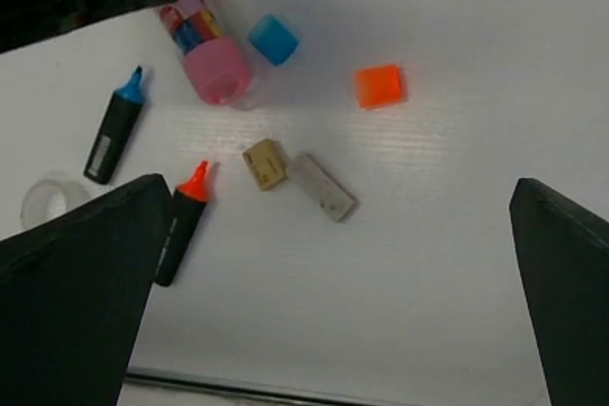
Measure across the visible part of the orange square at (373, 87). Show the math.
Real span ≈ 3.3 cm
Edges: (357, 91), (403, 82)
Span in pixels = √((403 - 357)² + (91 - 82)²) = 47 px
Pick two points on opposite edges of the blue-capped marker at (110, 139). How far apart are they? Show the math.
Real span ≈ 9.6 cm
Edges: (94, 179), (141, 67)
Span in pixels = √((141 - 94)² + (179 - 67)²) = 121 px
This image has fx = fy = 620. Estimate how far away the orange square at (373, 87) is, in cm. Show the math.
Distance from the camera = focal length · real span / span in pixels = 620 · 3.3 / 47 = 43.5 cm
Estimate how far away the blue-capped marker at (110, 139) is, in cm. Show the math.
Distance from the camera = focal length · real span / span in pixels = 620 · 9.6 / 121 = 49.2 cm
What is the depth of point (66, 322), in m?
0.101
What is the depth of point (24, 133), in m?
0.522
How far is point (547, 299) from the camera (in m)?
0.120
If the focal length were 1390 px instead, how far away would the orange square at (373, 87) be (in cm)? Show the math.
Distance from the camera = focal length · real span / span in pixels = 1390 · 3.3 / 47 = 97.6 cm
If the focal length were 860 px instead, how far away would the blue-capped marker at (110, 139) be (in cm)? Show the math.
Distance from the camera = focal length · real span / span in pixels = 860 · 9.6 / 121 = 68.2 cm
